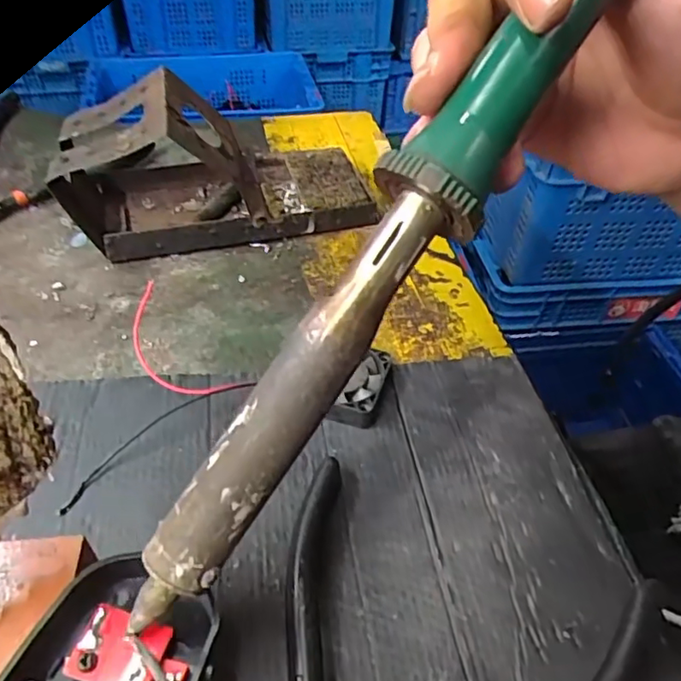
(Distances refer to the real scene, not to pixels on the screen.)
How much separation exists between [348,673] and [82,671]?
8.0 cm

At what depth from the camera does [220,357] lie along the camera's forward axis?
290 mm

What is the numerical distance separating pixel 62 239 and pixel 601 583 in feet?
1.073

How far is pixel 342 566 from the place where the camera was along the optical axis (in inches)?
8.42

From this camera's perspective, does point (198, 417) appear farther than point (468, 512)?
Yes

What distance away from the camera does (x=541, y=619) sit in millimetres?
204

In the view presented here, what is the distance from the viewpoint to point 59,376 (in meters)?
0.277

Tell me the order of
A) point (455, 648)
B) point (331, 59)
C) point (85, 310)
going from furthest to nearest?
point (331, 59), point (85, 310), point (455, 648)

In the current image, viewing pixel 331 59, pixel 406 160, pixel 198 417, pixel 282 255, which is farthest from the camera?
pixel 331 59

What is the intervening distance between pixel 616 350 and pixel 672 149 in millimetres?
907

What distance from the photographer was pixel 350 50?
172.6cm

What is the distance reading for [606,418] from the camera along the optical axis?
3.624 feet

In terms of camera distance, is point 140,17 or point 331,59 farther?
point 331,59

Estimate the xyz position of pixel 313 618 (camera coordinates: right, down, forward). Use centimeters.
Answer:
(-0.9, 9.0, 19.2)

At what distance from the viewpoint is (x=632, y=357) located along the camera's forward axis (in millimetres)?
1051

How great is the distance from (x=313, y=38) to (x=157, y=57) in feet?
1.443

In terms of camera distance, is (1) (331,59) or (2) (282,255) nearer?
(2) (282,255)

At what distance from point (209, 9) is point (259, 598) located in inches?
69.31

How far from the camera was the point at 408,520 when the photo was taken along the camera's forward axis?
228 millimetres

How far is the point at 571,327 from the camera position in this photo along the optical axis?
1091 mm

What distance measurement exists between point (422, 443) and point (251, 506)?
111 millimetres

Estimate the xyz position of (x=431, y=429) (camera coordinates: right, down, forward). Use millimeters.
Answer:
(39, 38, 257)

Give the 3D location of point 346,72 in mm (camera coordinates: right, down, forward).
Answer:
(19, -798, 1772)
